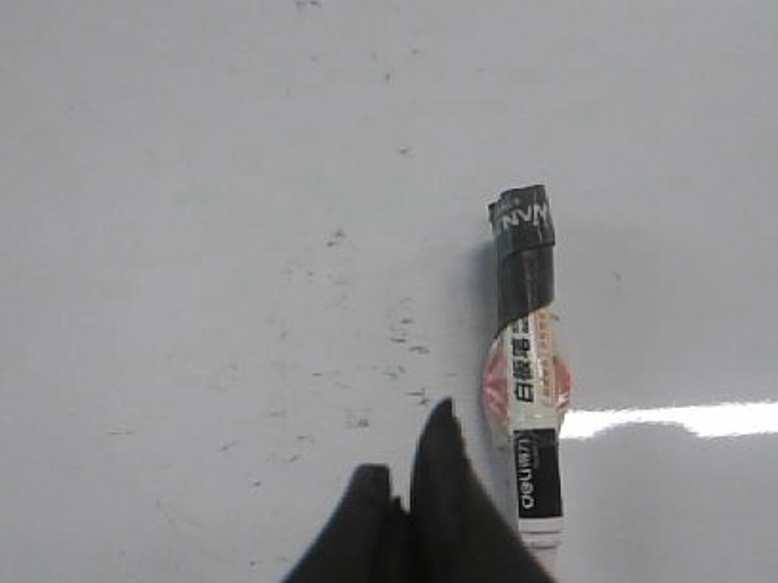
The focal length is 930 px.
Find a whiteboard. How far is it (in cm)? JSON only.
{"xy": [94, 189], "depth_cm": 34.5}
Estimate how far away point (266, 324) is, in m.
0.33
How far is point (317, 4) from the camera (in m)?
0.35
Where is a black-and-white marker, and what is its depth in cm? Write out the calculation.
Pixel: (531, 380)
Edges: (485, 367), (567, 367)
Span in the image = 567 − 485 = 82 px
True span ≈ 2.7 cm
Distance = focal length × true span / span in the image = 930 × 2.7 / 82 = 30.6 cm
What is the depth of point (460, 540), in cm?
9.7
